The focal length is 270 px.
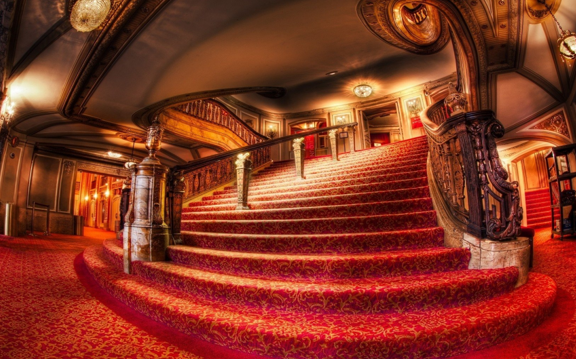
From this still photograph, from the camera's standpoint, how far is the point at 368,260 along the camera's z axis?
1.91 m

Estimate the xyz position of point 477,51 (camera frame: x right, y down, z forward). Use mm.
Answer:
(3699, -2505, 5300)

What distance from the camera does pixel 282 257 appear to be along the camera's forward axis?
2.10 m

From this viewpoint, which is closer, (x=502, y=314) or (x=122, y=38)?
(x=502, y=314)

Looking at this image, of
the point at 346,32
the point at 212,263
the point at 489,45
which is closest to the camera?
the point at 212,263

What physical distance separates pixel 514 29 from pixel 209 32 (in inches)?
216

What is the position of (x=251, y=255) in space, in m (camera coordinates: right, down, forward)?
(-0.32, 0.66, 2.29)

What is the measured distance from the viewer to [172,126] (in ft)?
23.4

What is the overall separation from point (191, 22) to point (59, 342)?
15.6 ft

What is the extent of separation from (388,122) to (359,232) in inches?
522

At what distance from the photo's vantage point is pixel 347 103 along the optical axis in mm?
12067

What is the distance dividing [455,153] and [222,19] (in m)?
4.47

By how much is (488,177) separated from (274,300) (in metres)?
1.90

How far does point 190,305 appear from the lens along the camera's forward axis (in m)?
1.77

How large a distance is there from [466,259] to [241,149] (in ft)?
10.3

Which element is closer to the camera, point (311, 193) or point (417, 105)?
point (311, 193)

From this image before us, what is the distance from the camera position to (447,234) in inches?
91.0

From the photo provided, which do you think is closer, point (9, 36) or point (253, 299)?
point (253, 299)

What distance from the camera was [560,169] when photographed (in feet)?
21.8

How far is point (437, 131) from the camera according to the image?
272 centimetres

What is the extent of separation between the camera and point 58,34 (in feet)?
13.3

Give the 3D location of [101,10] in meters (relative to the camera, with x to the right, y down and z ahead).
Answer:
(-2.42, -2.19, 3.43)

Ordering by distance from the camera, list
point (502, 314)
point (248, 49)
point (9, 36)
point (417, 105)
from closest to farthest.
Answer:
1. point (502, 314)
2. point (9, 36)
3. point (248, 49)
4. point (417, 105)
